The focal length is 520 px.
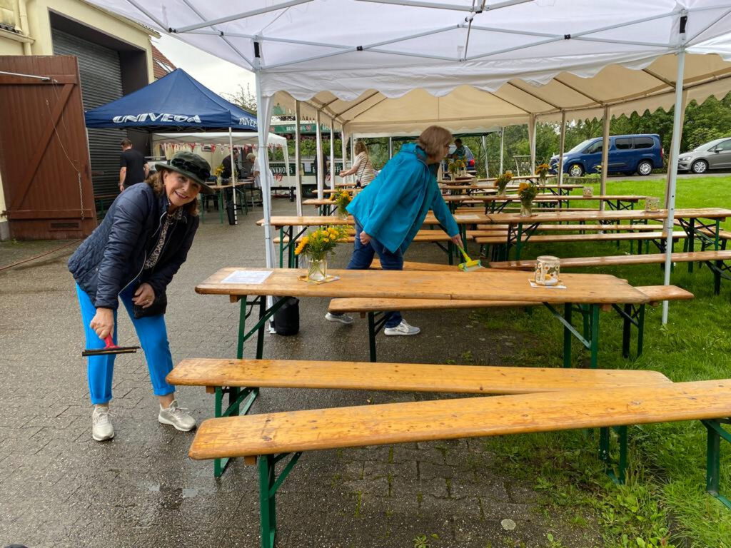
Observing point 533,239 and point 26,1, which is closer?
point 533,239

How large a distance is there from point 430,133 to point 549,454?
2467 mm

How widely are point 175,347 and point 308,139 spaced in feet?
79.5

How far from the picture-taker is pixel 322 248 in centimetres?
332

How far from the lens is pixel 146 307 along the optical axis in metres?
2.93

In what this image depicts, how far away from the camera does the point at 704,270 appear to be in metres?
6.52

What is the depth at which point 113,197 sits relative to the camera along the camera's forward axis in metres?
12.7

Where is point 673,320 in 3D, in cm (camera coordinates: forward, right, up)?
(491, 292, -44)

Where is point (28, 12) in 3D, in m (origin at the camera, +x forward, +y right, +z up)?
(9.84, -6.40, 4.97)

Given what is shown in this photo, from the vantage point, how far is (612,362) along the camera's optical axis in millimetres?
4051

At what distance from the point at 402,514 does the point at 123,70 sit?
1499 cm

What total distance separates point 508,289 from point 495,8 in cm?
198

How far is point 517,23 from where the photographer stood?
438 centimetres

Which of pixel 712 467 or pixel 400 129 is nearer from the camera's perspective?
pixel 712 467

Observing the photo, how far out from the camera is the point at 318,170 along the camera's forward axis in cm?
969

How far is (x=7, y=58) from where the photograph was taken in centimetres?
895

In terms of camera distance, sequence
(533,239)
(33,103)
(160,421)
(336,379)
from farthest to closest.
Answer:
(33,103), (533,239), (160,421), (336,379)

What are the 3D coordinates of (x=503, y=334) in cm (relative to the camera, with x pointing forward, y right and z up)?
(483, 129, -56)

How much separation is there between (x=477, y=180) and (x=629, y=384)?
13433mm

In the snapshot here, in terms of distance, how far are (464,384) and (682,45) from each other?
3.68 metres

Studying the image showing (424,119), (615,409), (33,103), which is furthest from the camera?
(424,119)

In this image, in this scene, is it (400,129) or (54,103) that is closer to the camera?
(54,103)

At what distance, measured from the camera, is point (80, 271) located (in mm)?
2768
